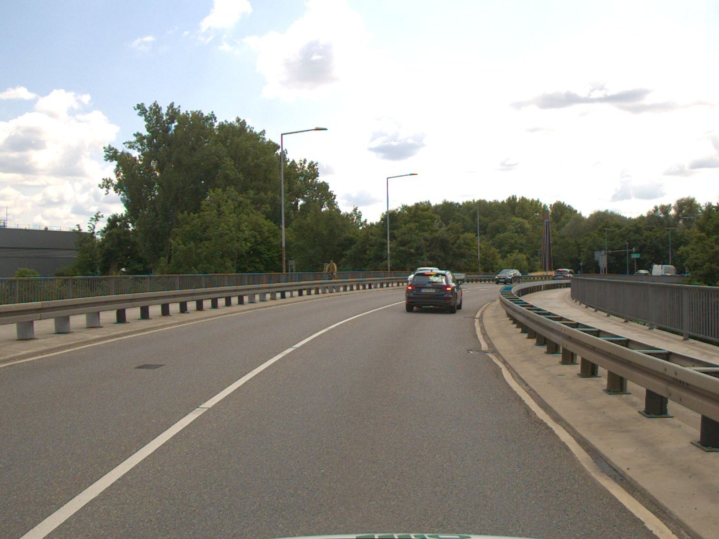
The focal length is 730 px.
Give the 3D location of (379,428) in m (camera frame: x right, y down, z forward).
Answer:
(0.19, 1.44, 6.88)

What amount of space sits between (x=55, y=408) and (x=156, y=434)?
169 cm

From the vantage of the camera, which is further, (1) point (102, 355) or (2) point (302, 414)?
(1) point (102, 355)

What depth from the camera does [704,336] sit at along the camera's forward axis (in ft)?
41.8

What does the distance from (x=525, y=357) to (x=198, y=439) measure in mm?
7170

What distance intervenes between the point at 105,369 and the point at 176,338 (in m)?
4.87

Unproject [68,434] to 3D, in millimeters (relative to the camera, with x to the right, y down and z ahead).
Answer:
(-2619, 1413, 6603)

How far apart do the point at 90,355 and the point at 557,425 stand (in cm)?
794

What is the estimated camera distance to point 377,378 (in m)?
10.1

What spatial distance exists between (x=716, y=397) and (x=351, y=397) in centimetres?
435

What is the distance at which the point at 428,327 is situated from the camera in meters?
18.8

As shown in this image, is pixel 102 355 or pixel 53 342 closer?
pixel 102 355

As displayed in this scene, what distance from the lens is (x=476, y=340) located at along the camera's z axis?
51.4 feet

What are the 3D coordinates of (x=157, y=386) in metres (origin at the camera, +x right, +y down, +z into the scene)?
(-2.52, 1.39, 9.10)

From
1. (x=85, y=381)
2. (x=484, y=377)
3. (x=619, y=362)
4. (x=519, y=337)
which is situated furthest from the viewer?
(x=519, y=337)

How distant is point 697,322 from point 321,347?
6.92 meters

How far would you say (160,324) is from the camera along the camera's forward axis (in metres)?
17.3

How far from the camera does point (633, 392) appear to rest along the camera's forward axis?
8324 mm

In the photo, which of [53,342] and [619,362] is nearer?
[619,362]

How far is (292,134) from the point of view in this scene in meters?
40.4

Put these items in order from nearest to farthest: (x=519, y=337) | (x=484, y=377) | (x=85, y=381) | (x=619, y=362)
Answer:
(x=619, y=362) < (x=85, y=381) < (x=484, y=377) < (x=519, y=337)

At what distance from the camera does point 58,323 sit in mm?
14282

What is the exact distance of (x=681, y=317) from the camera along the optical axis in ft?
46.2
